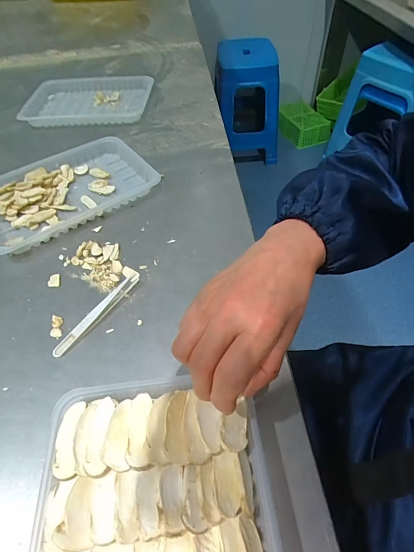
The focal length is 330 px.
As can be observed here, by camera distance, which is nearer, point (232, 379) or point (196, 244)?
point (232, 379)

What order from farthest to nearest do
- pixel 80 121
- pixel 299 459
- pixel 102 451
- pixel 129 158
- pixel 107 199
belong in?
pixel 80 121 > pixel 129 158 > pixel 107 199 > pixel 299 459 > pixel 102 451

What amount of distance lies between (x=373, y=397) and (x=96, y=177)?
0.46m

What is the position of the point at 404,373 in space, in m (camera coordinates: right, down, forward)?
(0.208, 0.103, 0.348)

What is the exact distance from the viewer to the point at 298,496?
24.9 cm

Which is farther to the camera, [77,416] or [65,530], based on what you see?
[77,416]

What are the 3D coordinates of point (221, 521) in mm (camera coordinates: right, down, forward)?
(10, 162, 218)

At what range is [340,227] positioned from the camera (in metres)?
0.26

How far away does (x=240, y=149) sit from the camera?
1561mm

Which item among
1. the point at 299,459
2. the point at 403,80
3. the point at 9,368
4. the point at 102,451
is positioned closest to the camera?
the point at 102,451

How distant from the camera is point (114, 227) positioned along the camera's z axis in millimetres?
429

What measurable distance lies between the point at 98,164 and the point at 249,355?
0.44 m

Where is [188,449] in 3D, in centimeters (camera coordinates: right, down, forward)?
(-1.4, 12.7, 24.1)

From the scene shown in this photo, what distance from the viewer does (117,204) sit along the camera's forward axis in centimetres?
45.3

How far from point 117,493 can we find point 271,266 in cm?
19.1

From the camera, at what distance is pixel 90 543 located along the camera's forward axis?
21.1 centimetres

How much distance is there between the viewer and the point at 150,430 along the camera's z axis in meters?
0.24

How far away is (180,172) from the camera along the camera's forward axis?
49.8 centimetres

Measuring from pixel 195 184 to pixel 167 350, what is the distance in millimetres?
261

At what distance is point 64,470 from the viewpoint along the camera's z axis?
23.7 centimetres

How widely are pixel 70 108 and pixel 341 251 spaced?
59.9 centimetres

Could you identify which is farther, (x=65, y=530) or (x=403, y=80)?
(x=403, y=80)

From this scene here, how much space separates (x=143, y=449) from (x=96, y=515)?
0.05 metres
